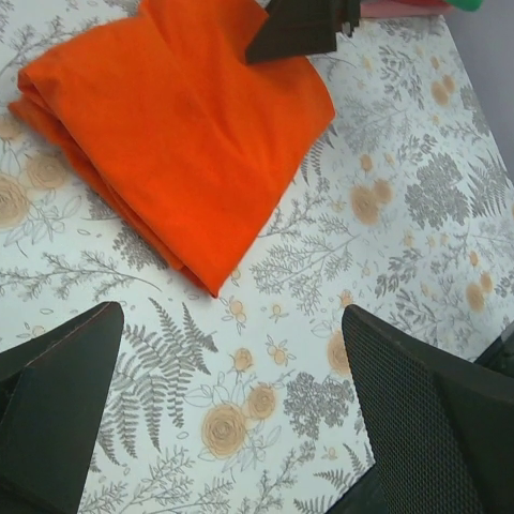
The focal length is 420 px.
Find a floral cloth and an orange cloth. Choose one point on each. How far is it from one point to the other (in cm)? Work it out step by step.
Floral cloth: pixel (232, 417), depth ≈ 33.8 cm
Orange cloth: pixel (192, 138), depth ≈ 34.9 cm
Difference in the image plane ≈ 23.0 cm
Depth difference = 34.9 - 33.8 = 1.1 cm
Total distance = √(difference in the image plane² + depth difference²) = √(23.0² + 1.1²) = 23.0 cm
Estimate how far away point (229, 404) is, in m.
0.339
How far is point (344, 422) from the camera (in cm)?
39.7
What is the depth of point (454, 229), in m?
0.563
